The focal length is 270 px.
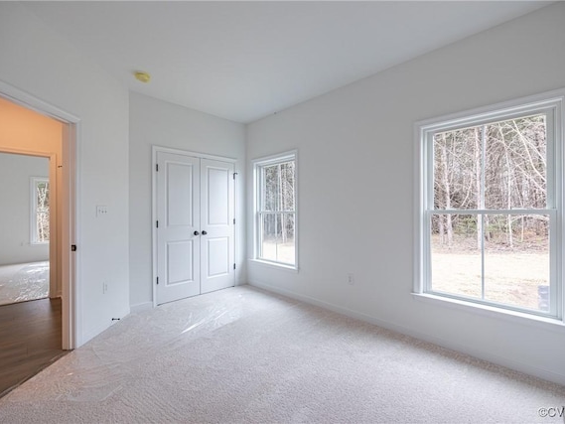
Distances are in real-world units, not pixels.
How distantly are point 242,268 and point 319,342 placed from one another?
2.34 meters

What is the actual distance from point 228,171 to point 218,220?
33.0 inches

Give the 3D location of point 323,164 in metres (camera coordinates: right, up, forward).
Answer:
(0.53, 0.63, 3.55)

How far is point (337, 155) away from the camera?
11.1 ft

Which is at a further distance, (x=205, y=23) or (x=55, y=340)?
(x=55, y=340)

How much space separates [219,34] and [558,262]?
3.24 m

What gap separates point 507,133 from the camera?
2.27m

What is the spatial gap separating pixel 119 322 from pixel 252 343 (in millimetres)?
1643

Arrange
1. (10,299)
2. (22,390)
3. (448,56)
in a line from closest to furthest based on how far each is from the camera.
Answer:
(22,390) → (448,56) → (10,299)

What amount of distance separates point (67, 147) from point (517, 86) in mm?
3969

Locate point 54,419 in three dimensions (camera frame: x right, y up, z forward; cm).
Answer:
(-141, -128, 166)

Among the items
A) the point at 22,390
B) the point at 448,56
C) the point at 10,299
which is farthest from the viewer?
the point at 10,299

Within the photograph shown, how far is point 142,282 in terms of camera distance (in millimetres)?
3501

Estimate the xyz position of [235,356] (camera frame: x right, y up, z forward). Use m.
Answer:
(-0.41, -1.27, 2.36)

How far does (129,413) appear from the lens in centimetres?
172

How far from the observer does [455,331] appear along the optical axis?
245cm

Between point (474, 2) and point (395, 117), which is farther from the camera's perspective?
point (395, 117)

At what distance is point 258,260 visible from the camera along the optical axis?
4542mm

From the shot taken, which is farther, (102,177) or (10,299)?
(10,299)

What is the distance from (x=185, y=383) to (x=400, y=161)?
109 inches

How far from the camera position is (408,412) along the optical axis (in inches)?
67.2

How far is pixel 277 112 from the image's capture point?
4.15 meters

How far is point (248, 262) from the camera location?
472 centimetres
